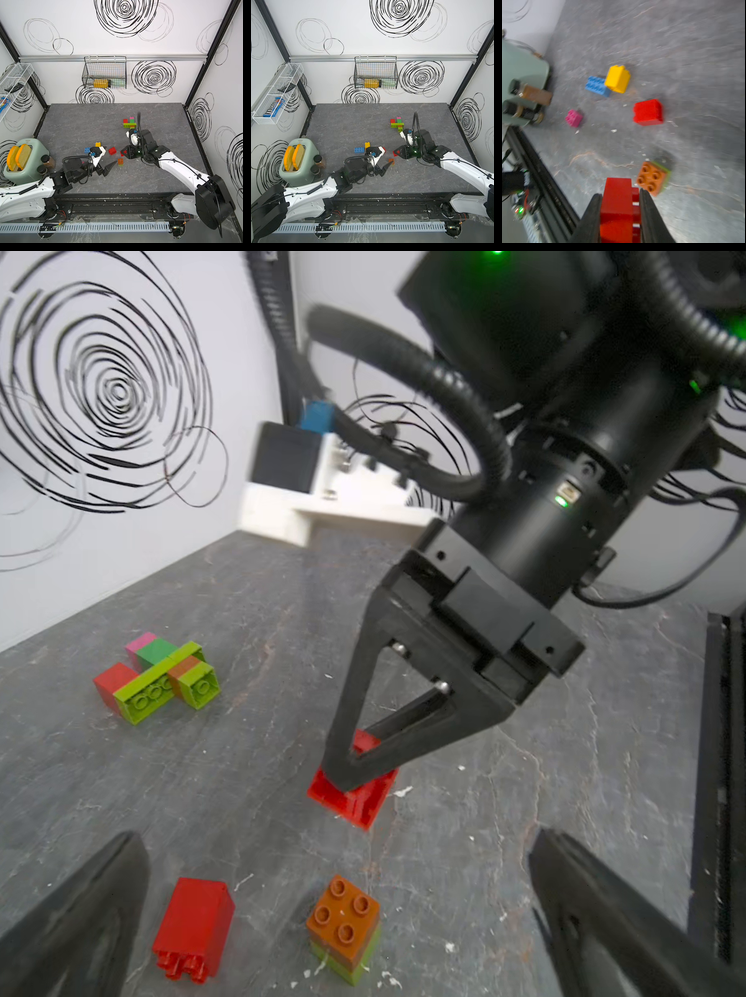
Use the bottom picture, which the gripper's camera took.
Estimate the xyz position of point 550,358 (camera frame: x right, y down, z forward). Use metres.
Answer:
(0.059, -0.084, 0.148)

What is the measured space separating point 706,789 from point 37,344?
0.788m

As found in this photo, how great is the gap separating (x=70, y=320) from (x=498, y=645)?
634mm

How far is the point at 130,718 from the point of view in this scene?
1.296 feet

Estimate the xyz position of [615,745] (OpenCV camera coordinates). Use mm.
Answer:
(208, 99, 380)

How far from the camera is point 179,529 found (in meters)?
0.668

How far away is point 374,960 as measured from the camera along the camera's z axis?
0.834ft

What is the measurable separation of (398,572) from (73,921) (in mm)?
131

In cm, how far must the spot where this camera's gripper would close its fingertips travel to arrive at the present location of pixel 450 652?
8.4

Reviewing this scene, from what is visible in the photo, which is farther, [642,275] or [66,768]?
[66,768]

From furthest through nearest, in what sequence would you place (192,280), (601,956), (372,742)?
1. (192,280)
2. (372,742)
3. (601,956)

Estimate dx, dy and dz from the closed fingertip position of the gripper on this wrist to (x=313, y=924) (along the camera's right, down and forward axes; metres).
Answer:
(-0.027, 0.109, 0.139)

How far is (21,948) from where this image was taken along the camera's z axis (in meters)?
0.059

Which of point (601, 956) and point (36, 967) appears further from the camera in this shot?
point (601, 956)

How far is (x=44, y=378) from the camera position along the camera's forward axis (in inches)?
18.51

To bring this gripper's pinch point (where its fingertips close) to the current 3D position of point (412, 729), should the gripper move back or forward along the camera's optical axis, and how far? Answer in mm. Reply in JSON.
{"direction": "forward", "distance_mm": 86}

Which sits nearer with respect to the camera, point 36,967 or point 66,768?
point 36,967

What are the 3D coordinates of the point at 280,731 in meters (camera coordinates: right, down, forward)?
(-0.089, 0.097, 0.393)

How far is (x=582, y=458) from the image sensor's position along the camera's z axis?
0.523 feet

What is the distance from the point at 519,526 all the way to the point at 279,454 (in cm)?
10.1

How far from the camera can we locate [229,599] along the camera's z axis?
57.6 cm

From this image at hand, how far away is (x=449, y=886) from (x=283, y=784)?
5.79 inches

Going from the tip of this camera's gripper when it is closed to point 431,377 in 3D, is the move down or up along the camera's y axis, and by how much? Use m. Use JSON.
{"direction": "up", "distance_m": 0.117}

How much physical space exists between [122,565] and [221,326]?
38.6 centimetres

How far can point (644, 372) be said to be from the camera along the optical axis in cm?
15.7

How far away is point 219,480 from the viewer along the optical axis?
0.713 metres

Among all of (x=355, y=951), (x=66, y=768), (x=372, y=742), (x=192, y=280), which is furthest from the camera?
(x=192, y=280)
